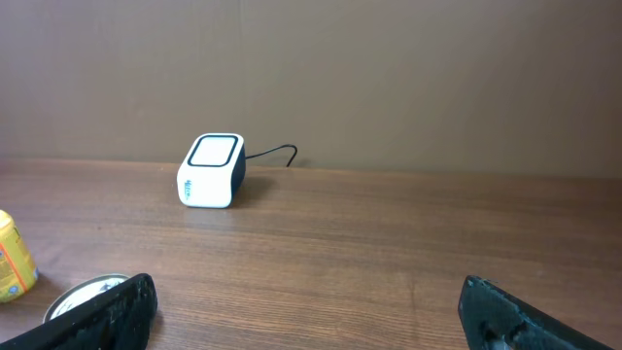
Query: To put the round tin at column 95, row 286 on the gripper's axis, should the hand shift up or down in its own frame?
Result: Down.
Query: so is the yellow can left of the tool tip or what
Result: Yes.
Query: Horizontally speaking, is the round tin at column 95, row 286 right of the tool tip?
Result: No.
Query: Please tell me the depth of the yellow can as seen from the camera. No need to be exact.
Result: ~0.34 metres.
